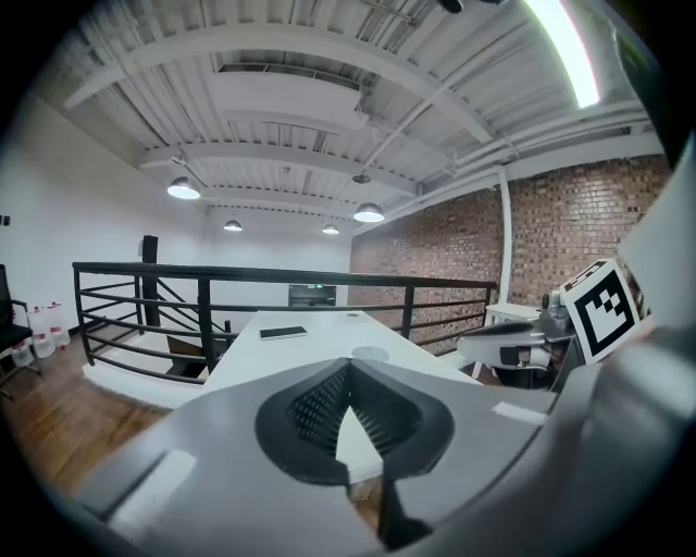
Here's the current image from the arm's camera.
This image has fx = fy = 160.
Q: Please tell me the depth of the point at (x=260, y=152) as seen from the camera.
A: Approximately 209.6 centimeters.
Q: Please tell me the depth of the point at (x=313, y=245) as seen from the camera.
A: Approximately 597.6 centimeters.
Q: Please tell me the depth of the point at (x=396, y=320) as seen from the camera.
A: Approximately 375.9 centimeters.
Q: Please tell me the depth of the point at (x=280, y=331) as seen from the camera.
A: Approximately 55.3 centimeters.
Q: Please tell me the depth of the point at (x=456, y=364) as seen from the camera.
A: Approximately 144.3 centimeters.
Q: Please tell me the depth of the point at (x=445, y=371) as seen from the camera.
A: Approximately 36.0 centimeters.
